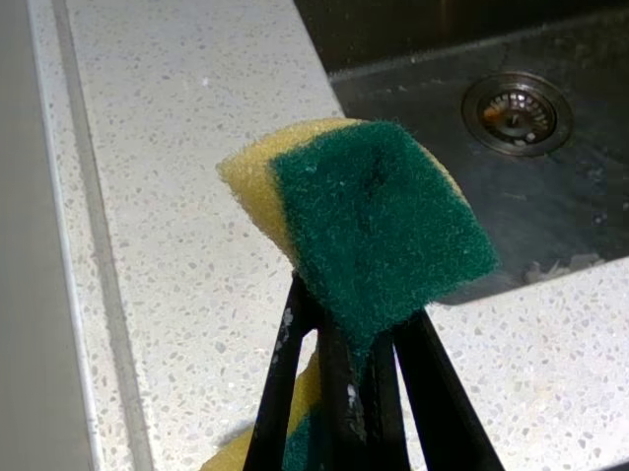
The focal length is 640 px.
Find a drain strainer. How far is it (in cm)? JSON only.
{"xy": [517, 111], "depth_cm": 67.0}
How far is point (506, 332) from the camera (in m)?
0.319
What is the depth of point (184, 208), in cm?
35.3
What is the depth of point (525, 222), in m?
0.613
